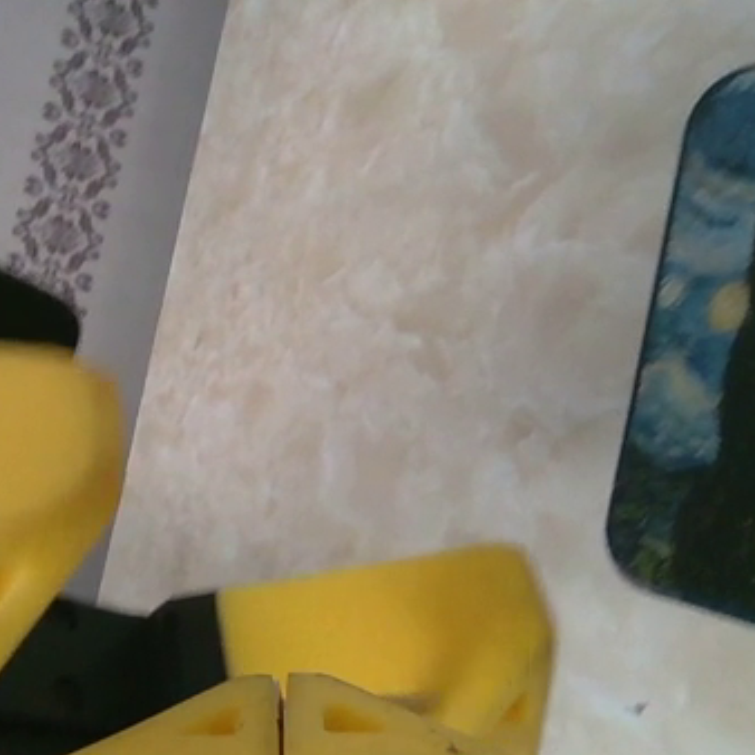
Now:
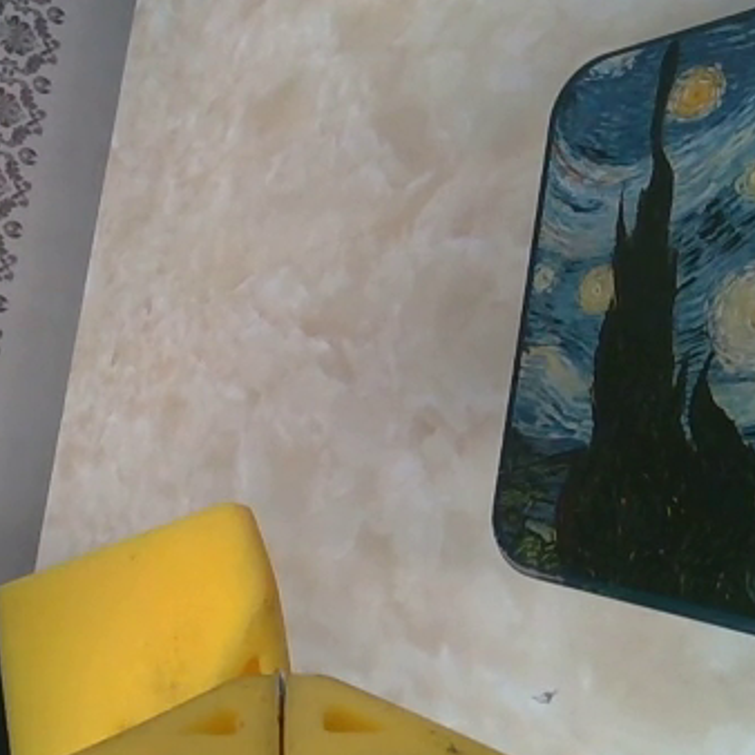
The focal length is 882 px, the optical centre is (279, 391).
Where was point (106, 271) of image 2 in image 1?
[192, 255]
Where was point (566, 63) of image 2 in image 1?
[689, 68]
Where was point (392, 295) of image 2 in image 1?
[490, 295]
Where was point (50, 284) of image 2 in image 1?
[134, 265]
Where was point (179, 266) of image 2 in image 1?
[268, 254]
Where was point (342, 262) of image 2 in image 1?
[439, 259]
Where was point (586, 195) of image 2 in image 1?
[721, 210]
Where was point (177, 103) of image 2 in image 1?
[271, 91]
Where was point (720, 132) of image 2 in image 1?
out of view
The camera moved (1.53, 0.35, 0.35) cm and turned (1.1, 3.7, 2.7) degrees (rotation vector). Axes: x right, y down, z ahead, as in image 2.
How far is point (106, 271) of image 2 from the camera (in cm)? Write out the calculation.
Match in image 1: (192, 255)
Lens distortion: small
With the camera's turn undone = (192, 255) rotated by (-1.1, -3.7, -2.7) degrees = (128, 277)
Shift in x = 128 - 106 = 22 px
Pixels from centre = 128 - 279 = -151 px
Depth = (focal length * move right - pixels from centre * move ahead) / shift = (882 * 1.53 - (-151) * 0.35) / 22 = (1349.46 - (-52.85)) / 22 = 1402.31 / 22 = 63.7 cm
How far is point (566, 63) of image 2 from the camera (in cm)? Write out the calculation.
Match in image 1: (689, 68)
Lens distortion: small
With the camera's turn undone = (689, 68) rotated by (-1.1, -3.7, -2.7) degrees = (605, 78)
Shift in x = 605 - 566 = 39 px
Pixels from centre = 605 - 279 = 326 px
Depth = (focal length * move right - pixels from centre * move ahead) / shift = (882 * 1.53 - 326 * 0.35) / 39 = (1349.46 - 114.1) / 39 = 1235.36 / 39 = 31.7 cm
